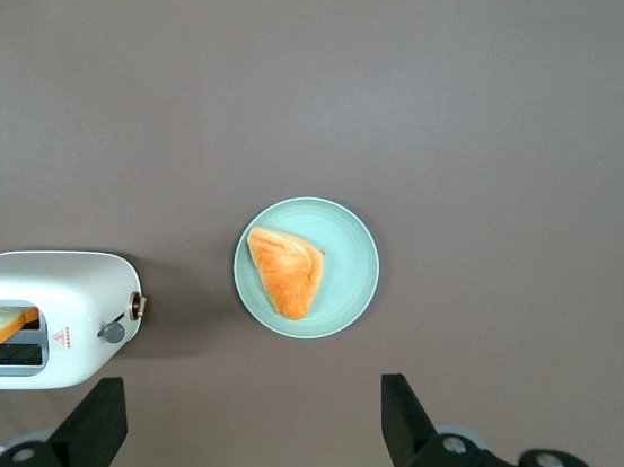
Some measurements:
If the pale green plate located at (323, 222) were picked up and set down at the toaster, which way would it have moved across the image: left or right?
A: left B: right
A
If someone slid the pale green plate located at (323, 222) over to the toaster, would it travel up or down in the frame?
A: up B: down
B
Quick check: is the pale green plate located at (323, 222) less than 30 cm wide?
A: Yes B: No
A
